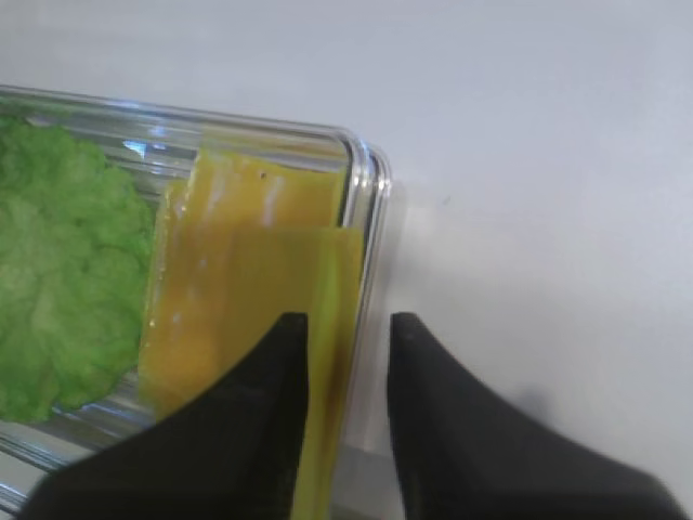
> distance camera the spot at pixel [133, 412]
Approximately 211 mm.
> Say how far the spot at pixel [115, 161] is from the spot at pixel [426, 484].
Approximately 178 mm.
> What's nearer the camera in this picture, the spot at pixel [115, 161] or the spot at pixel [296, 228]?
The spot at pixel [296, 228].
> What's the depth of the spot at pixel [147, 63] in this frame?
Approximately 238 mm.
> Between the spot at pixel [426, 484] and the spot at pixel [390, 38], what's closest to the camera?
The spot at pixel [426, 484].
> Calculate the distance from the spot at pixel [133, 125] to the spot at pixel [296, 228].
Approximately 100 mm.
